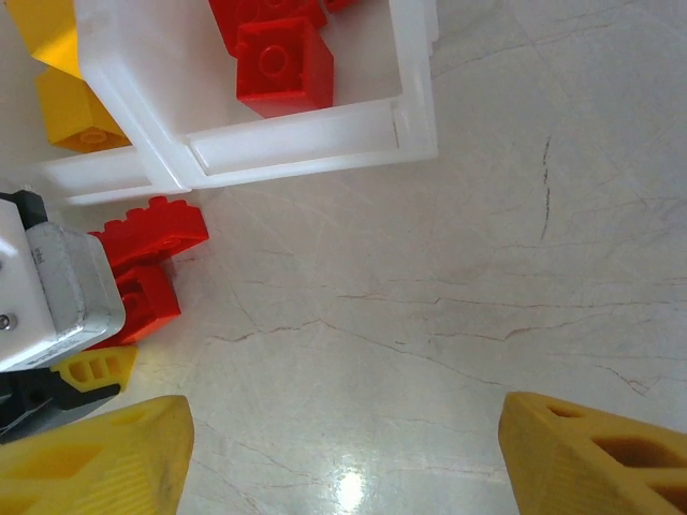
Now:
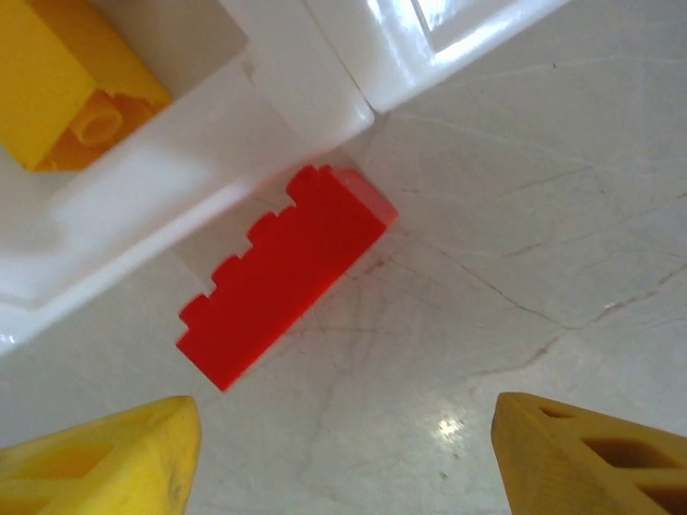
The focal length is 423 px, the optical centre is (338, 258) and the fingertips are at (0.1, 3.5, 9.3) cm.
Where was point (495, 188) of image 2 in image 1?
[252, 245]
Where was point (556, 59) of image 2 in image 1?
[295, 200]
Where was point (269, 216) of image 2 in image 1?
[139, 209]
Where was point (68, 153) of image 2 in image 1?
[73, 143]
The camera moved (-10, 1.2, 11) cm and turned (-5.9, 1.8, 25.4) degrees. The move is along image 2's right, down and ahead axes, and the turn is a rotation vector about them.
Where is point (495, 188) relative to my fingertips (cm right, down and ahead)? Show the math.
Same point in image 1: (252, 245)
Lens distortion: small
Corrected for the turn = (252, 245) rotated by (5.9, -1.8, -25.4) degrees = (231, 244)
Parallax in x = 231 − 495 = -264 px
Pixels from centre = 231 − 338 = -107 px
Depth = (focal length × move right − pixels from centre × move ahead) ÷ parallax = (423 × (-10) − (-107) × 11) ÷ (-264) = (-4230 − (-1177)) ÷ (-264) = -3053 ÷ (-264) = 11.6 cm
Right of the camera = (x − centre x) × depth ÷ focal length = (495 − 338) × 11.6 ÷ 423 = 4.3 cm
Down from the camera = (y − centre y) × depth ÷ focal length = (188 − 258) × 11.6 ÷ 423 = -1.9 cm
Offset = (right, down, depth) − fingertips = (4.3, -1.9, 11.6) − (0.1, 3.5, 9.3) = (4.2, -5.4, 2.3) cm
Between the fingers? no
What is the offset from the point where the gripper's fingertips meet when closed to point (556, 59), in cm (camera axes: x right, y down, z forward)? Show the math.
Same point in image 1: (295, 200)
Lens distortion: small
Corrected for the turn = (295, 200) rotated by (5.9, -1.8, -25.4) degrees = (250, 184)
Parallax in x = 250 − 556 = -306 px
Pixels from centre = 250 − 338 = -88 px
Depth = (focal length × move right − pixels from centre × move ahead) ÷ parallax = (423 × (-10) − (-88) × 11) ÷ (-306) = (-4230 − (-968)) ÷ (-306) = -3262 ÷ (-306) = 10.7 cm
Right of the camera = (x − centre x) × depth ÷ focal length = (556 − 338) × 10.7 ÷ 423 = 5.5 cm
Down from the camera = (y − centre y) × depth ÷ focal length = (59 − 258) × 10.7 ÷ 423 = -5.0 cm
Offset = (right, down, depth) − fingertips = (5.5, -5.0, 10.7) − (0.1, 3.5, 9.3) = (5.4, -8.5, 1.4) cm
Between the fingers? no
